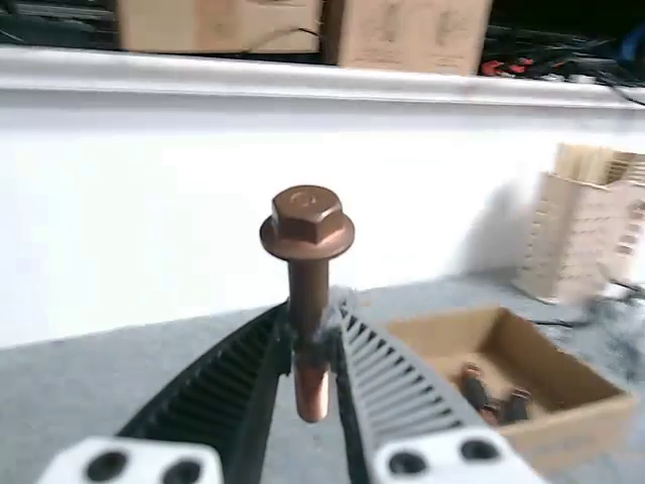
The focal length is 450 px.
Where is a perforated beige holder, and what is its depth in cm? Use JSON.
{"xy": [590, 209], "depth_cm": 58.3}
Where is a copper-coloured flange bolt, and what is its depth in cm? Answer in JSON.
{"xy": [307, 231], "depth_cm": 10.9}
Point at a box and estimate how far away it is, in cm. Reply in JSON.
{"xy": [581, 413], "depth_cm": 33.7}
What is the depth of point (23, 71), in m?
0.380
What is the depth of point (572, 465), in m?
0.349
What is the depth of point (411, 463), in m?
0.076
